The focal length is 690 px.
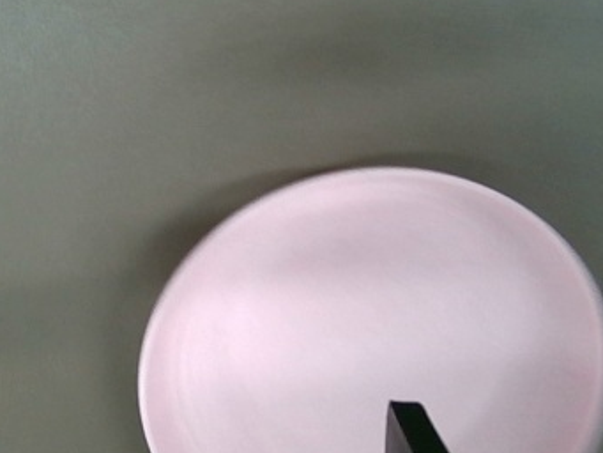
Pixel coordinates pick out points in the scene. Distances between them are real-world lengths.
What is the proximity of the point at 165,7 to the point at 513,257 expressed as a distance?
0.605ft

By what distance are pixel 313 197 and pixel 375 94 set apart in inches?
1.98

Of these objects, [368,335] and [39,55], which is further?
[368,335]

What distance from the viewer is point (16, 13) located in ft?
0.858

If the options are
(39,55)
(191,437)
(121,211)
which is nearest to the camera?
(39,55)

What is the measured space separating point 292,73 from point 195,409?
6.14 inches

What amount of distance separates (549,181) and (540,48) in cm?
5.8

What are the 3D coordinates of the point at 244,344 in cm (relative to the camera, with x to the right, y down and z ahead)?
(-2.6, 5.3, 31.3)

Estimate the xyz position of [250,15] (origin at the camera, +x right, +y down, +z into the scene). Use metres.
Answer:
(-0.021, -0.086, 0.274)

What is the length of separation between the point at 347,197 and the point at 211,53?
84mm

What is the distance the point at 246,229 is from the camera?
0.964ft

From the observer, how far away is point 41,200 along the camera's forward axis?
284 mm

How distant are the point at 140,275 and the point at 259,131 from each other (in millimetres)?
82

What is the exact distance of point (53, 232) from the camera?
0.289 meters

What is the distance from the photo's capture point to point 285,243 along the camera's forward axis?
30.0 centimetres

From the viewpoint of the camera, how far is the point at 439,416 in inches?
13.22

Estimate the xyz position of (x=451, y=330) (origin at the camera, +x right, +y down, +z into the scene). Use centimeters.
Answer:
(6.7, 4.6, 32.3)

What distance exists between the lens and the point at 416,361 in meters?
0.326

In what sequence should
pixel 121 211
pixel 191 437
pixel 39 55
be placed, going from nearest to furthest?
1. pixel 39 55
2. pixel 121 211
3. pixel 191 437

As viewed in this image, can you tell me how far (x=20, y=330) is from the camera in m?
0.300

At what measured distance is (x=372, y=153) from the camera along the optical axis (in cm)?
29.8

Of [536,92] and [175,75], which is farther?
[536,92]

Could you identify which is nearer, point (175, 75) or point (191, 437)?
point (175, 75)
